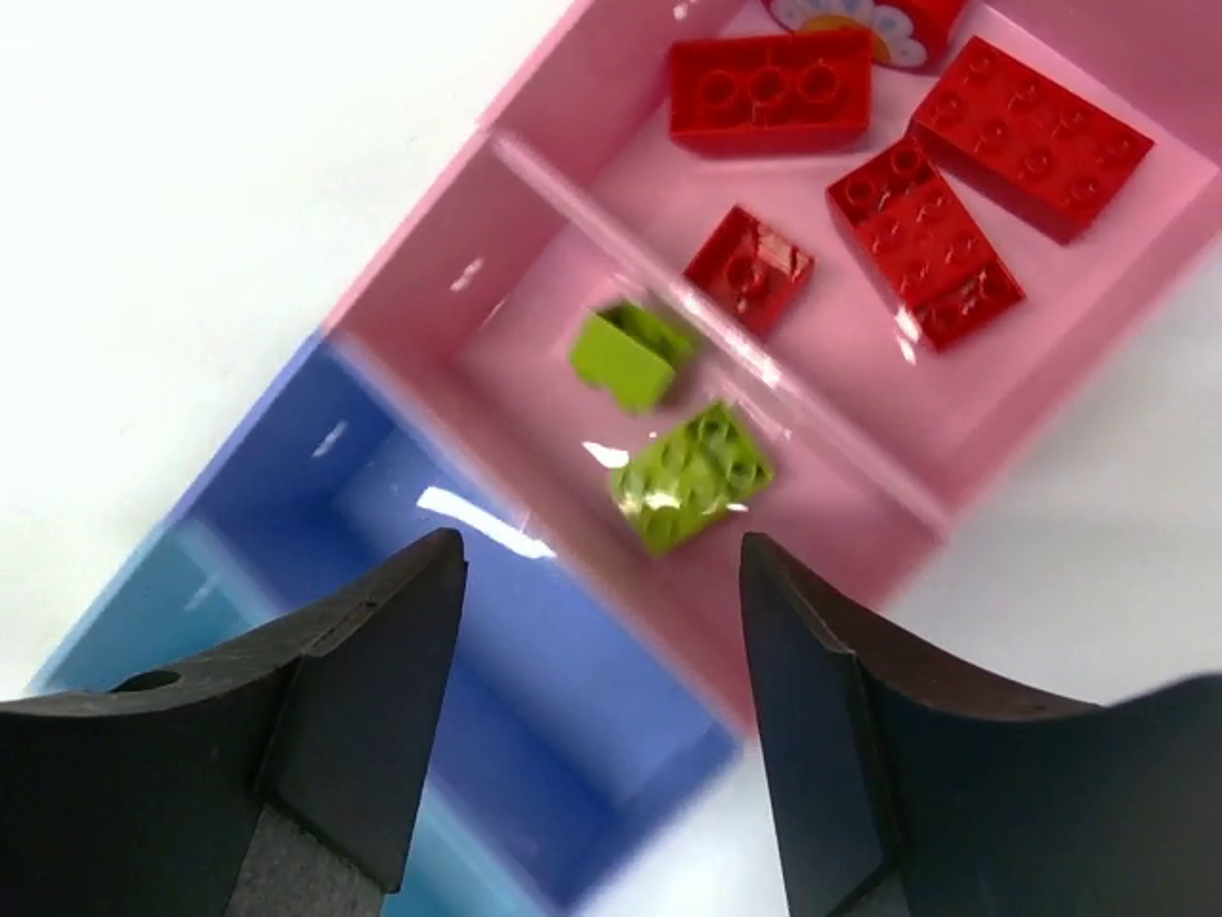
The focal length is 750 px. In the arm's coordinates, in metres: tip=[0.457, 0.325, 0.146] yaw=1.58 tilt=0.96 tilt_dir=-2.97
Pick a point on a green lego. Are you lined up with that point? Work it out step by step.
Green lego: at (707, 467)
Going straight down, the gripper lands at: (680, 532)
Error right in the picture: about 0.009 m
Error up in the picture: about 0.021 m
Picture right, in the arm's axes = (cos(yaw), sin(yaw)) = (cos(1.58), sin(1.58)) = (-0.009, 1.000)
Picture up, in the arm's axes = (-sin(yaw), cos(yaw)) = (-1.000, -0.009)
Move = error right * picture right + error up * picture up = 0.009 * (-0.009, 1.000) + 0.021 * (-1.000, -0.009) = (-0.021, 0.009) m
Goal = tip + move = (0.457, 0.325) + (-0.021, 0.009) = (0.436, 0.334) m
Length of the move = sqrt((-0.021)^2 + 0.009^2) = 0.023 m
Lined up (within 0.02 m)? 0.023 >= 0.02, so no
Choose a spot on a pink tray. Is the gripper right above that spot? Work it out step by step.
Pink tray: at (569, 205)
Going straight down, the gripper lands at: (680, 532)
Error right in the picture: about -0.021 m
Error up in the picture: about 0.089 m
Picture right, in the arm's axes = (cos(yaw), sin(yaw)) = (cos(1.58), sin(1.58)) = (-0.009, 1.000)
Picture up, in the arm's axes = (-sin(yaw), cos(yaw)) = (-1.000, -0.009)
Move = error right * picture right + error up * picture up = -0.021 * (-0.009, 1.000) + 0.089 * (-1.000, -0.009) = (-0.089, -0.022) m
Goal = tip + move = (0.457, 0.325) + (-0.089, -0.022) = (0.368, 0.303) m
Length of the move = sqrt((-0.089)^2 + (-0.022)^2) = 0.092 m
Lined up (within 0.02 m)? 0.092 >= 0.02, so no
